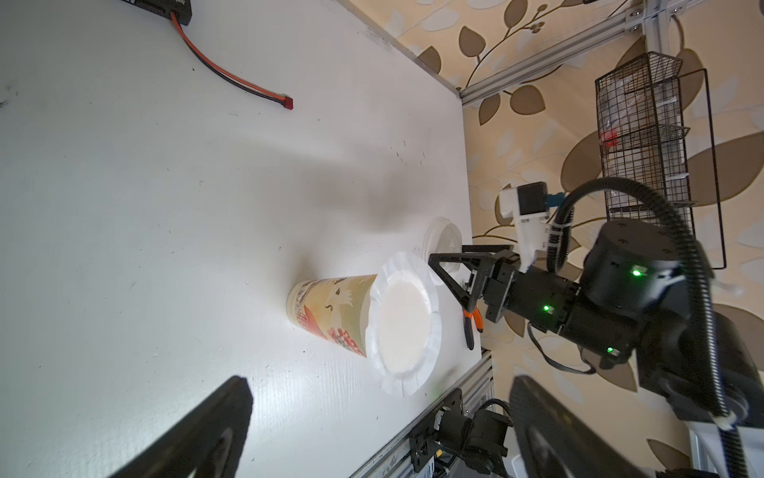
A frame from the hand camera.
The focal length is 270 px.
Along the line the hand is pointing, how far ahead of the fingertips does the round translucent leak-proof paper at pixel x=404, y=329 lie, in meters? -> Approximately 0.12 meters
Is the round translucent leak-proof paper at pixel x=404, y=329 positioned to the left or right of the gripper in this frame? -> Right
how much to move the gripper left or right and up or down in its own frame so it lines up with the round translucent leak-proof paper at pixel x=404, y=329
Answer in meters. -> 0.02 meters to the right, 0.09 meters down
